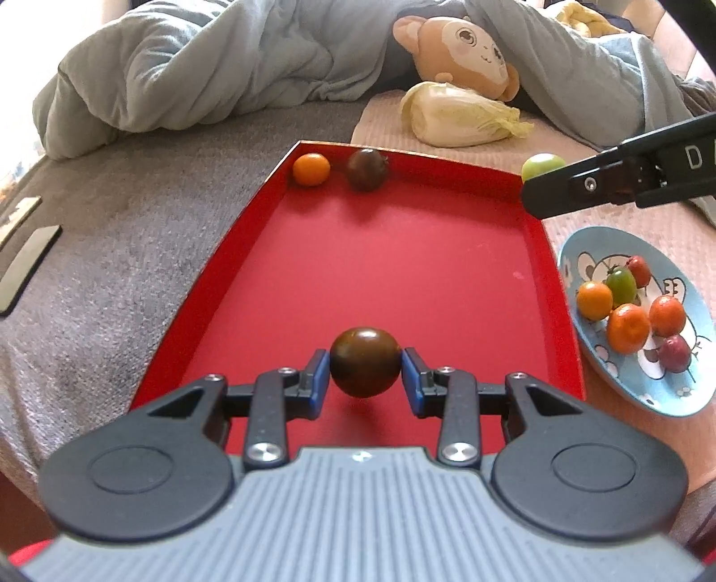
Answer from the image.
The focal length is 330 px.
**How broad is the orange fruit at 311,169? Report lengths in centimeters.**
3.7 centimeters

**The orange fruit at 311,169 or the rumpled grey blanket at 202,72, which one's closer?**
the orange fruit

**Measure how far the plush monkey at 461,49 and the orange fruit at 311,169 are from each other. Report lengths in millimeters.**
323 millimeters

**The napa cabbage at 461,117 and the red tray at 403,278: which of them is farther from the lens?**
the napa cabbage

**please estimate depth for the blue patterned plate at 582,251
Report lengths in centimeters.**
26.2 centimeters

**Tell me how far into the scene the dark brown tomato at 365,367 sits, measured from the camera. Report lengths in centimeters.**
14.6 centimeters

